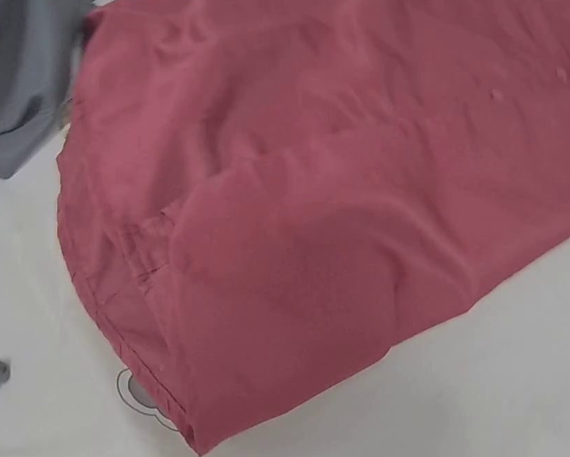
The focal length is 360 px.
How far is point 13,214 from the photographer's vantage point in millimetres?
197

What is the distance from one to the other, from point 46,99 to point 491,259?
28.6cm

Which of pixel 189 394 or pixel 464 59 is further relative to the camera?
pixel 464 59

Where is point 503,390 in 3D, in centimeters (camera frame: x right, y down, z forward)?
(11.2, 7.8, 15.0)

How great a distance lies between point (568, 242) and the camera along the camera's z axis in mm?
191

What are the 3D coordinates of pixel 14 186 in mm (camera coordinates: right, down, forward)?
(-172, -34, 207)

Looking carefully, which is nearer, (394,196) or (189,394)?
(189,394)

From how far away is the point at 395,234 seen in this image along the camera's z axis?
18.3 centimetres

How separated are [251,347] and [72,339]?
9.4cm

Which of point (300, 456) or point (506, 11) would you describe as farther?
point (506, 11)

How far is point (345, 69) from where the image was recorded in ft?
0.793

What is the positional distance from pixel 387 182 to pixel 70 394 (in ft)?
0.651

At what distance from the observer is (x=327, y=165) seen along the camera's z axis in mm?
200

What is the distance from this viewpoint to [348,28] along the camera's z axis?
264mm

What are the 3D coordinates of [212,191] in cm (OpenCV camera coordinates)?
(-3.7, -2.0, 19.0)

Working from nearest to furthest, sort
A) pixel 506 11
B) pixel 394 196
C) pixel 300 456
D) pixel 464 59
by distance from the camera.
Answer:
pixel 300 456, pixel 394 196, pixel 464 59, pixel 506 11

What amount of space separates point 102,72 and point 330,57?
0.495 ft

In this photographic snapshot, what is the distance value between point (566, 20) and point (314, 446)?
1.615ft

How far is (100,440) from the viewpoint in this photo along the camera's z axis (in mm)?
141

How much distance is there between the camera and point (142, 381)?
145 mm

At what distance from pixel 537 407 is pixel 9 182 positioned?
34.2cm

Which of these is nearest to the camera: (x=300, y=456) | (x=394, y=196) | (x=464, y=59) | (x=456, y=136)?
(x=300, y=456)

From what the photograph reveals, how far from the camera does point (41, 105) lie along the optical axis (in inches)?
8.46
